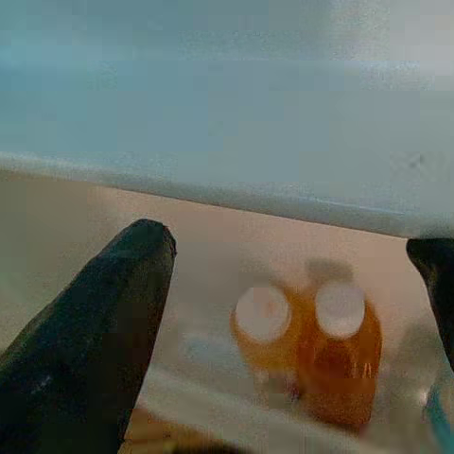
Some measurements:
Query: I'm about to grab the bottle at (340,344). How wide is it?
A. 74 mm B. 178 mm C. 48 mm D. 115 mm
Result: C. 48 mm
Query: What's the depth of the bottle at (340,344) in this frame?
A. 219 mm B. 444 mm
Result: A. 219 mm
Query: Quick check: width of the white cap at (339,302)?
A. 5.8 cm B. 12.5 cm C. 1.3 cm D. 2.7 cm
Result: D. 2.7 cm
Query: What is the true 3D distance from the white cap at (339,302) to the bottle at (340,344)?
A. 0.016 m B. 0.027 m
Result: B. 0.027 m
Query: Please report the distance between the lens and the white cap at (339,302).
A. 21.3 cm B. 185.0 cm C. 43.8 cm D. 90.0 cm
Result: A. 21.3 cm
